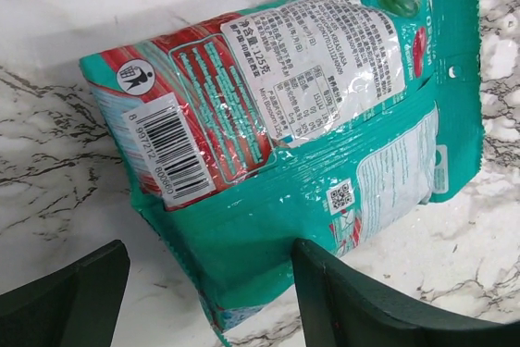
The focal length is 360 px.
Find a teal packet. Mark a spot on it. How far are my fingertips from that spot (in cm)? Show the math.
Where the fingertips would meet: pixel (209, 248), depth ≈ 14.9 cm
Teal packet: pixel (311, 114), depth ≈ 13.0 cm
Ahead = object depth - fingertip depth = 13.0 - 14.9 = -1.9 cm
Right of the fingertips ≈ 3.7 cm
Down from the fingertips ≈ -5.0 cm
Total distance = √(ahead² + right² + down²) = √((-1.9)² + 3.7² + (-5.0)²) = 6.5 cm
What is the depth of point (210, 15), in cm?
14.4
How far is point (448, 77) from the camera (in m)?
0.155
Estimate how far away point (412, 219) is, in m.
0.217
